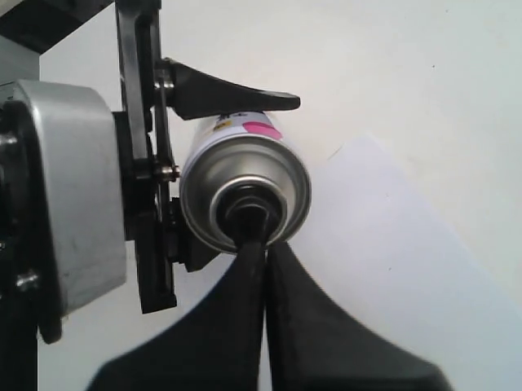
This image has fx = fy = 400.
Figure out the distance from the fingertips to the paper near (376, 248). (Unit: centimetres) 21.0 cm
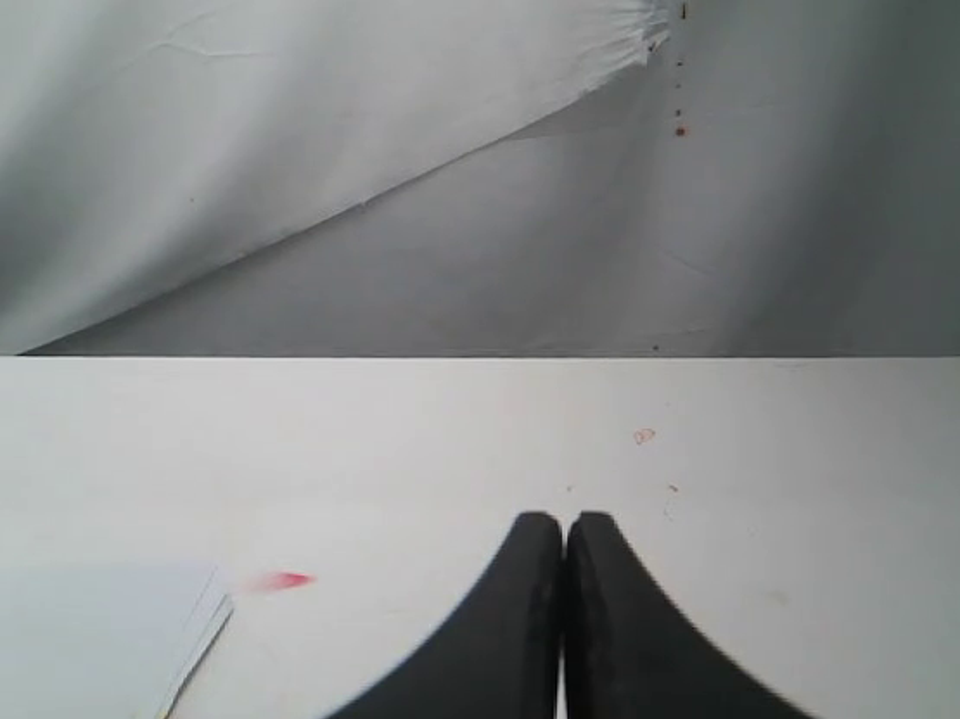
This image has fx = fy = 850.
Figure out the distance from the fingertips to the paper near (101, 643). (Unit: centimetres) 36.1 cm
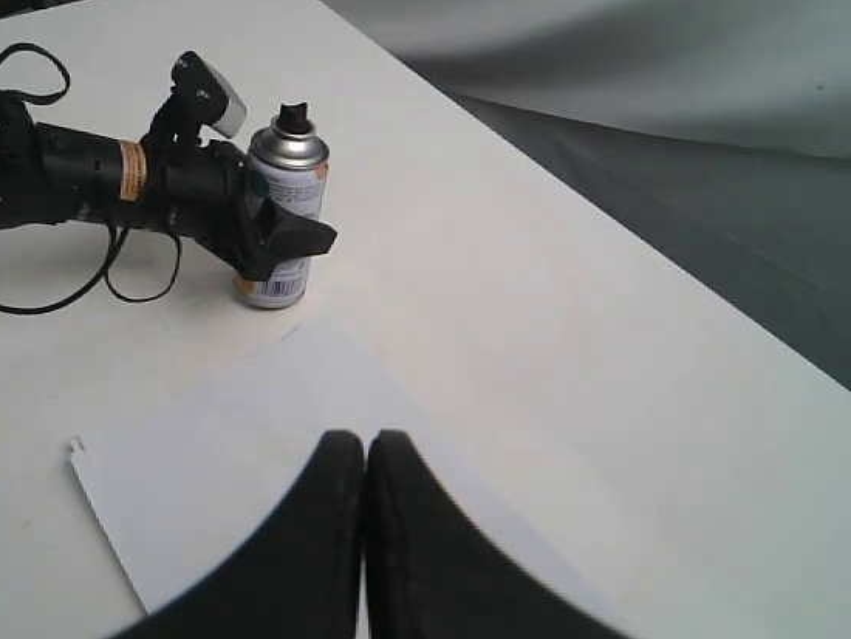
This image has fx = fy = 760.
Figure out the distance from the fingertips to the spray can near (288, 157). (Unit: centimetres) 43.0 cm
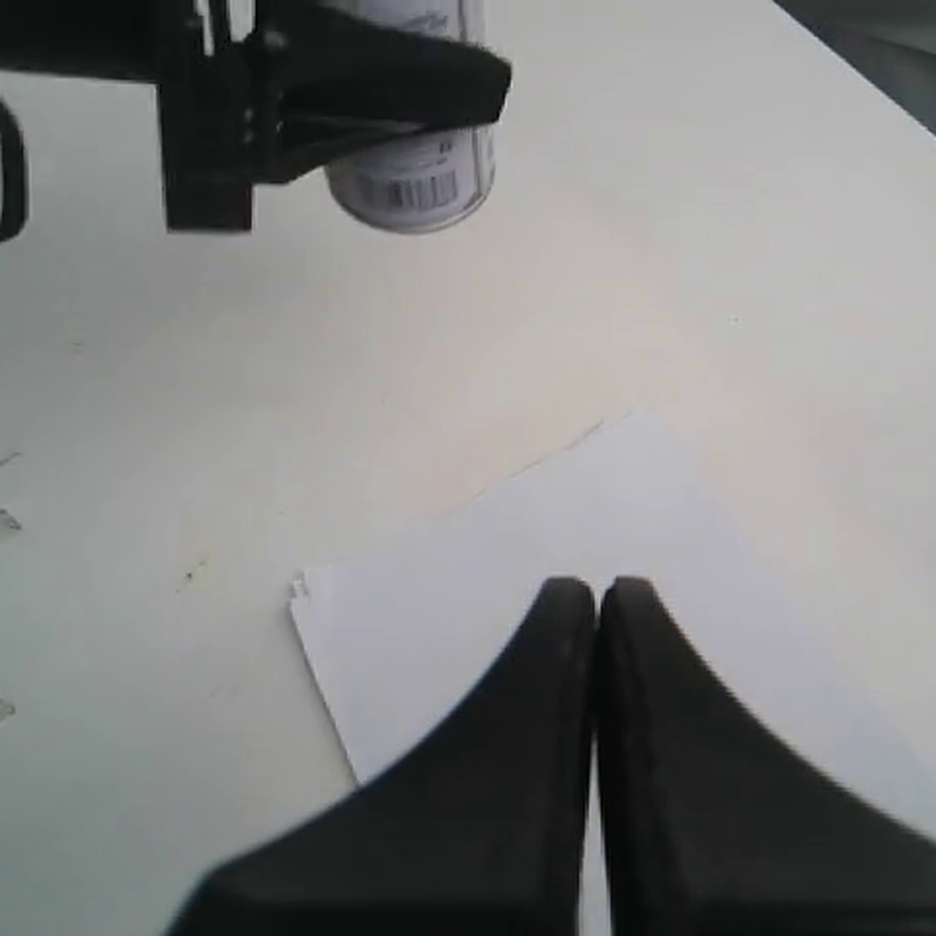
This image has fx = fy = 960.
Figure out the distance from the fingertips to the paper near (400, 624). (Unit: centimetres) 38.2 cm
